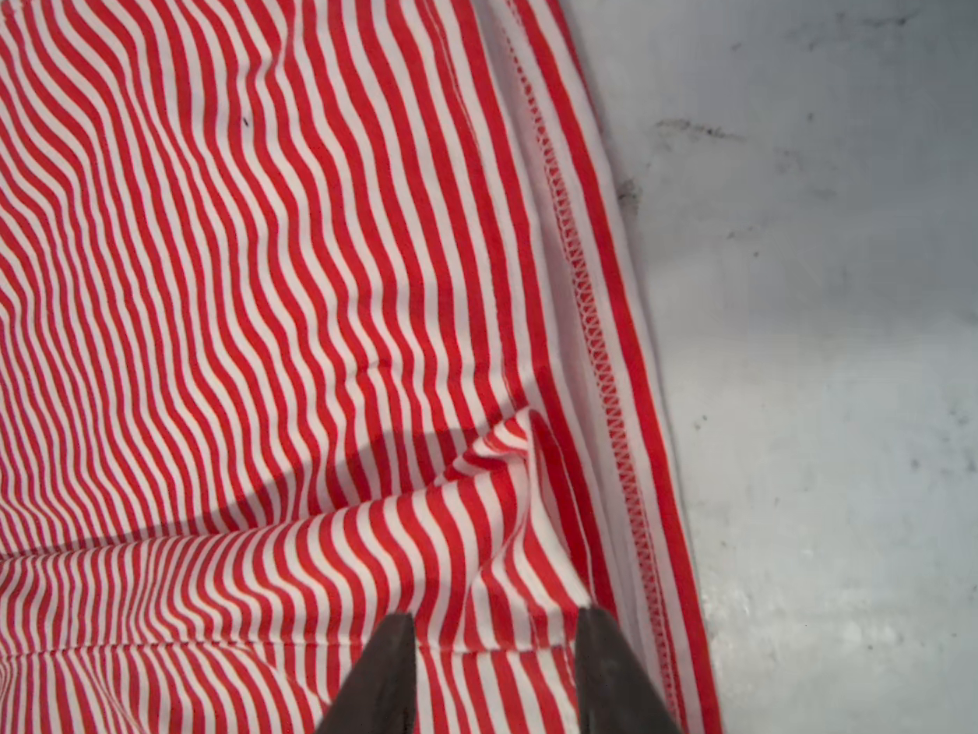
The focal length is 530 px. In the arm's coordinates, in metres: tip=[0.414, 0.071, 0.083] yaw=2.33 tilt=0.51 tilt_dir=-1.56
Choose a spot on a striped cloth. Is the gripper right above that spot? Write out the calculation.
Striped cloth: at (215, 383)
Where the gripper would land: (557, 514)
Gap right in the picture ~ -0.132 m
Gap up in the picture ~ 0.022 m
Picture right, in the arm's axes = (cos(yaw), sin(yaw)) = (cos(2.33), sin(2.33)) = (-0.688, 0.725)
Picture up, in the arm's axes = (-sin(yaw), cos(yaw)) = (-0.725, -0.688)
Move = gap right * picture right + gap up * picture up = -0.132 * (-0.688, 0.725) + 0.022 * (-0.725, -0.688) = (0.075, -0.111) m
New position = tip + move = (0.414, 0.071) + (0.075, -0.111) = (0.489, -0.040) m
Length of the move = sqrt(0.075**2 + (-0.111)**2) = 0.134 m
Lined up (within 0.02 m)? 0.134 >= 0.02, so no
